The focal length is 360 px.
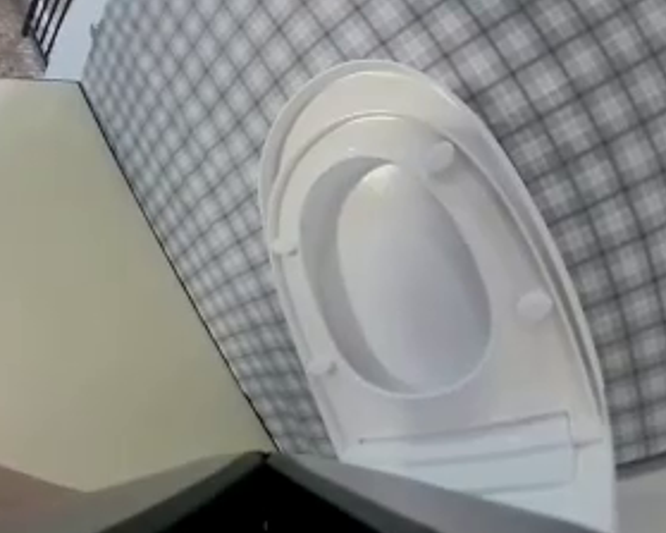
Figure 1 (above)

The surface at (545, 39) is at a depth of 485 millimetres.
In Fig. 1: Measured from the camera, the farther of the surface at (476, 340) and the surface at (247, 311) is the surface at (247, 311).
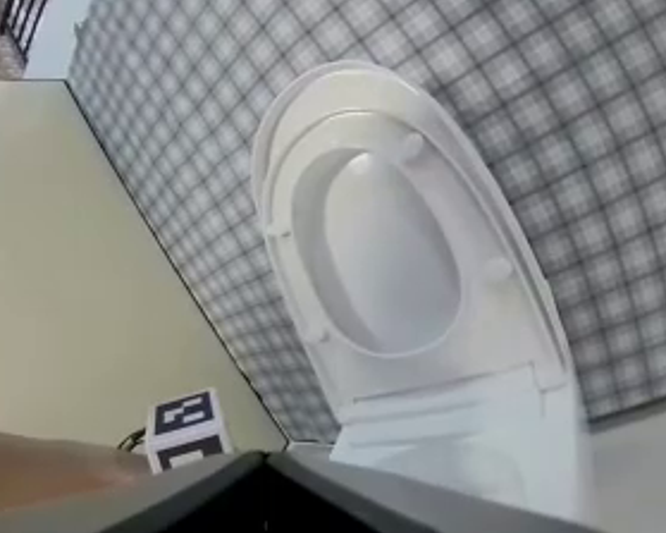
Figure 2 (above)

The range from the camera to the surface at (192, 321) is 1198 millimetres.
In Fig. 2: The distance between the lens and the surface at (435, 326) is 538 millimetres.
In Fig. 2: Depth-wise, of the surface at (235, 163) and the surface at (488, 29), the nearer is the surface at (488, 29).
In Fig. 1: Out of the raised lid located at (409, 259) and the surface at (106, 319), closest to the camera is the raised lid located at (409, 259).
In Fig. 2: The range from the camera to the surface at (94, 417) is 801 millimetres.
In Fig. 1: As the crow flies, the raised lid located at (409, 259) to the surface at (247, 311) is 660 millimetres.
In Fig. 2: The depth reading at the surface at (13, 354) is 679 millimetres.
